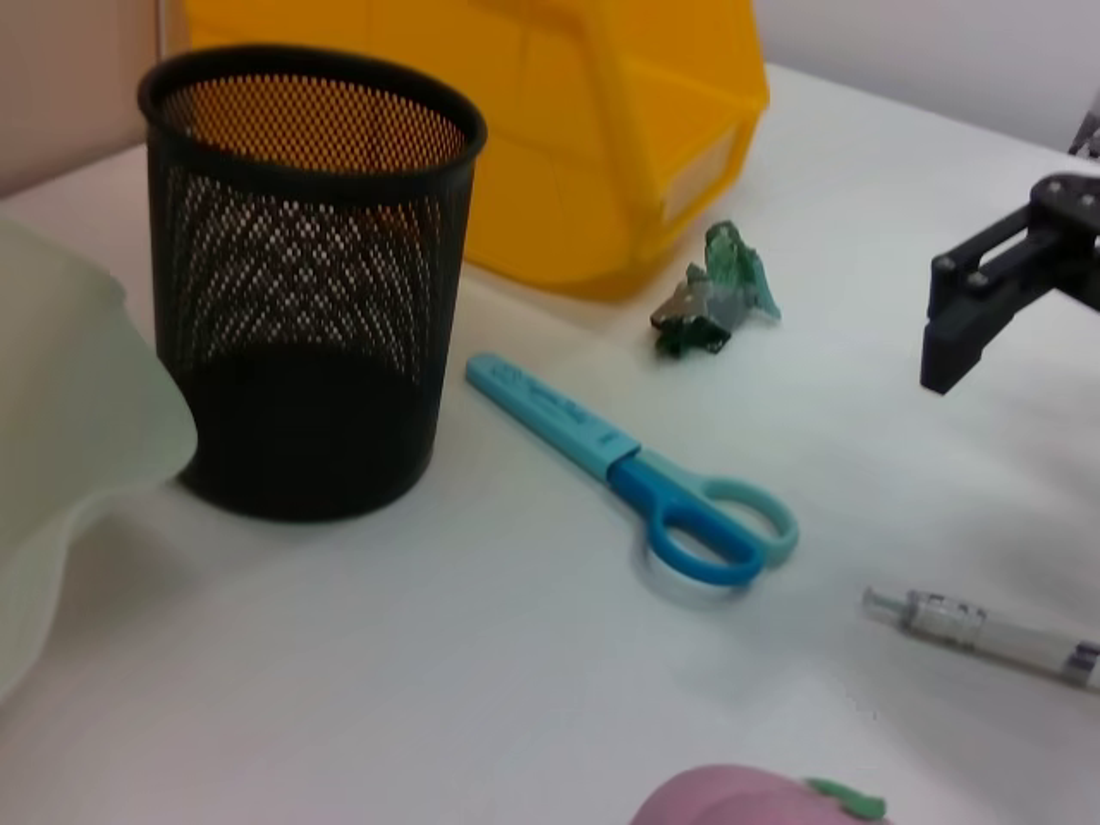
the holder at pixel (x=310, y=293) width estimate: 7.6 centimetres
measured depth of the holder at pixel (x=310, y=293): 25.0 centimetres
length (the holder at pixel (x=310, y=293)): 13.0 centimetres
